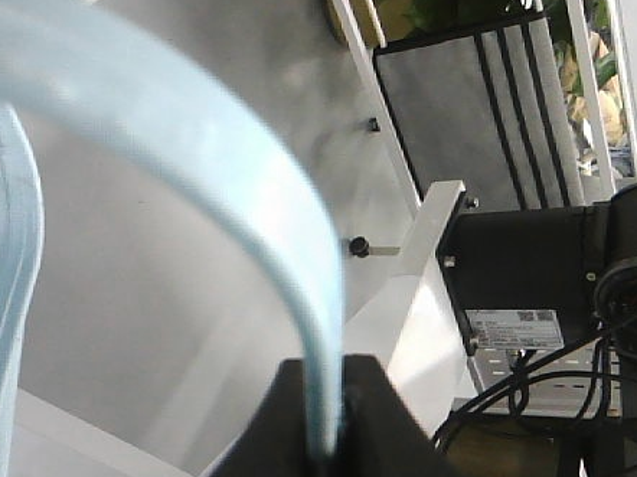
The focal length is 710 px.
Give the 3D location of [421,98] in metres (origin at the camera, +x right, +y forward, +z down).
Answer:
(0.180, 1.226, -0.243)

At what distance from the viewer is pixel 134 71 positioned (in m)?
0.08

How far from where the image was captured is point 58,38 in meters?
0.08

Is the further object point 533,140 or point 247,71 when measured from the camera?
point 247,71

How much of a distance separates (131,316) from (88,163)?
0.28m

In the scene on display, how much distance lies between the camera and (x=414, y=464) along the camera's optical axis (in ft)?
0.27

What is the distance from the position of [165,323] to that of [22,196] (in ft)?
3.63

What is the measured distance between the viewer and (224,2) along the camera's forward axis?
150.3cm

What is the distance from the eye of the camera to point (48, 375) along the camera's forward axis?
3.721 feet

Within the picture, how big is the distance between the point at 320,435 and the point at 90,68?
0.05m

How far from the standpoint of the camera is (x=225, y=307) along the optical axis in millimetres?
1504

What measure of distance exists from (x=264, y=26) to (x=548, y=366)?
4.195ft

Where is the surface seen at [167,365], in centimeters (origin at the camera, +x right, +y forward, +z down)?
(-28.4, 135.7, 24.1)

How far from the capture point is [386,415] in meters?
0.10

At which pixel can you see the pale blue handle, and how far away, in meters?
(175, 128), 0.080 meters

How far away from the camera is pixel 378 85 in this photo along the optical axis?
4.050 feet

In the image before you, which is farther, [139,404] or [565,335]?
[139,404]

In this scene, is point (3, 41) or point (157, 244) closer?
point (3, 41)
